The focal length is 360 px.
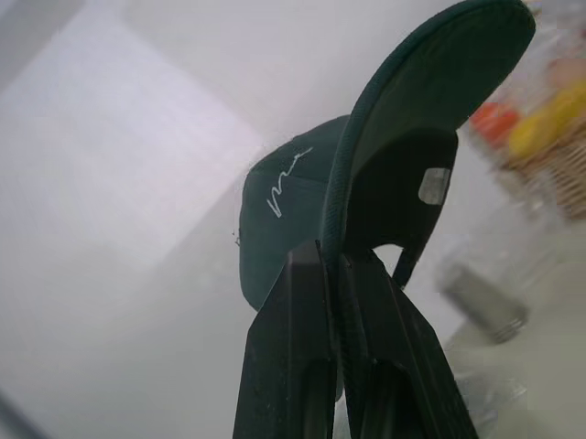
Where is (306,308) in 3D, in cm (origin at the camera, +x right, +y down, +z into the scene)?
(0.2, 1.7, 6.8)

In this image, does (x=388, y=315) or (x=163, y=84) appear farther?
(x=163, y=84)

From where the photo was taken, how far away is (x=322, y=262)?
8.3 cm

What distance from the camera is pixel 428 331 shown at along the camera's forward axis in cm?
6.8

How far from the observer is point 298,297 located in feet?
0.232

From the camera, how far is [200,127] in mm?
753

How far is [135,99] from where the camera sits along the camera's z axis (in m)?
0.761

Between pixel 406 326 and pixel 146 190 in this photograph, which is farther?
pixel 146 190

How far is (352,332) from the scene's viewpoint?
6.8cm

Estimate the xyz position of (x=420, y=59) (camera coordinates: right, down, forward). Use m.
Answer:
(0.033, -0.042, 0.092)

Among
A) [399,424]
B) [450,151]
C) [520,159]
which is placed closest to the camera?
[399,424]

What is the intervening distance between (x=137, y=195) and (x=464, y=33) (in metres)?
0.762

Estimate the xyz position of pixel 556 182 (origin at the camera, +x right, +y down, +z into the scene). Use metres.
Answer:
(0.368, -0.054, 0.500)

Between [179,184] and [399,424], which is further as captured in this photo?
[179,184]

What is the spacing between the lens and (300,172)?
0.489ft

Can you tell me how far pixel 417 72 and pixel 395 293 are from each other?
5.9 centimetres

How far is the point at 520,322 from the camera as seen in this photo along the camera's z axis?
47.6 cm

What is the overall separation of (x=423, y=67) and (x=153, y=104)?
0.770 m

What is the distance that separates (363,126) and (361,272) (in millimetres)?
35

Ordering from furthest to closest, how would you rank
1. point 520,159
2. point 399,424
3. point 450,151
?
point 520,159
point 450,151
point 399,424

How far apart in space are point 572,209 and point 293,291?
57.0 centimetres

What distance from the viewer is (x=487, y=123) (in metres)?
0.567
